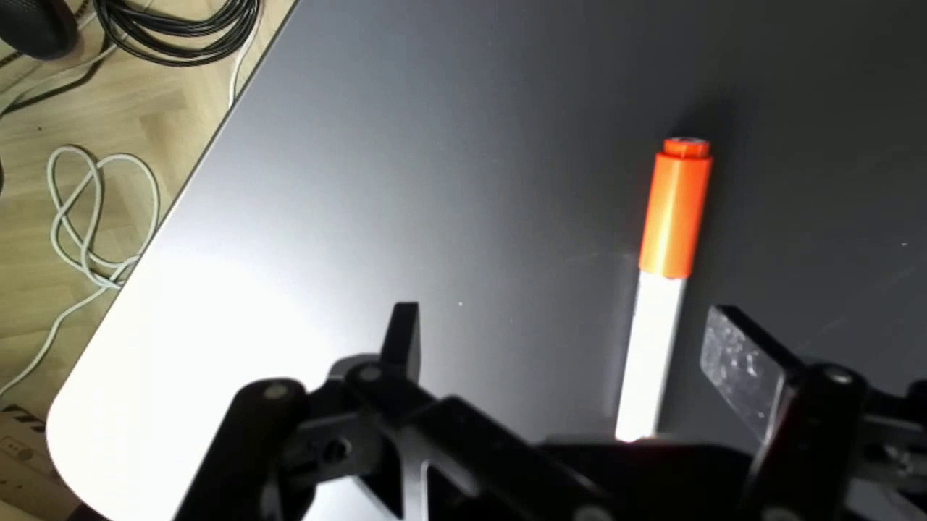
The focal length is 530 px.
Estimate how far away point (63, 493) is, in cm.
113.8
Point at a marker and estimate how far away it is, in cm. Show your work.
Position in the image: (662, 290)
Edges: (637, 285), (684, 293)
Apparent size = sqrt((684 - 637)^2 + (293 - 285)^2) = 48 px
True size ≈ 1.7 cm
Distance from the camera = focal length * true size / apparent size = 530 * 1.7 / 48 = 18.8 cm
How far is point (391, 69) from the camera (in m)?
0.189
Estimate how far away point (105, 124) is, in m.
0.971
